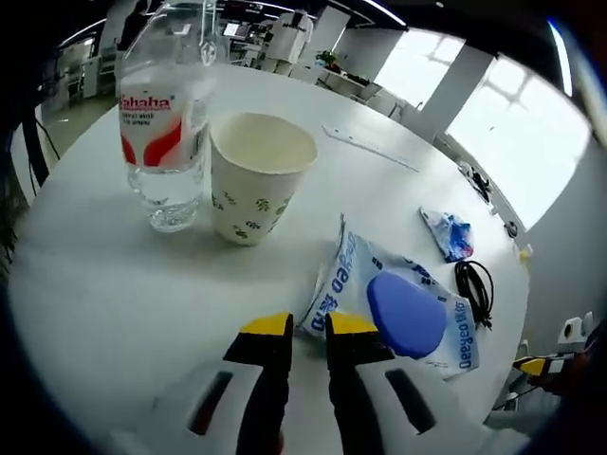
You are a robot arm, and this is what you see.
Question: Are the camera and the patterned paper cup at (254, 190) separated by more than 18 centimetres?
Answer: no

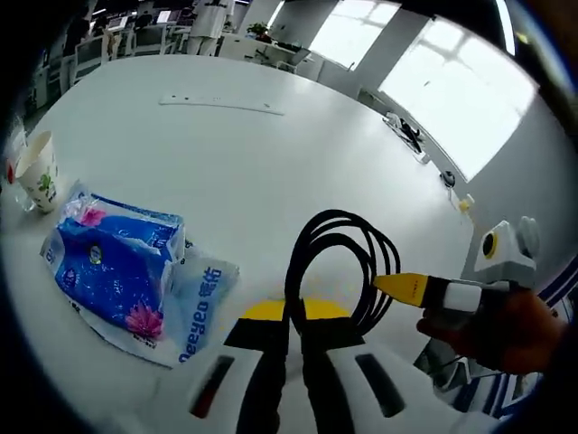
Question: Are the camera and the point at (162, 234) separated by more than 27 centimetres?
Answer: no

